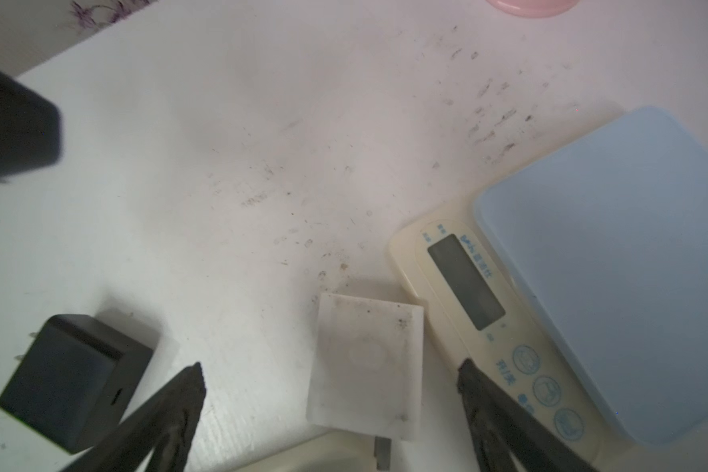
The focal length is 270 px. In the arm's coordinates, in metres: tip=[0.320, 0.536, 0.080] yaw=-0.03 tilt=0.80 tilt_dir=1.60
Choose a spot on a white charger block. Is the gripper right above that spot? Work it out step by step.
White charger block: pixel (368, 359)
Where the gripper would land: (332, 369)
Gap right in the picture ≈ 0.017 m
Gap up in the picture ≈ 0.005 m
Picture right, in the arm's axes = (cos(yaw), sin(yaw)) = (cos(-0.03), sin(-0.03)) = (1.000, -0.030)
Picture up, in the arm's axes = (-sin(yaw), cos(yaw)) = (0.030, 1.000)
Move = gap right × picture right + gap up × picture up = 0.017 × (1.000, -0.030) + 0.005 × (0.030, 1.000) = (0.017, 0.004) m
New position = tip + move = (0.320, 0.536) + (0.017, 0.004) = (0.337, 0.540) m
Distance to move = √(0.017² + 0.004²) = 0.017 m
Lined up (within 0.02 m)? 0.017 < 0.02, so yes
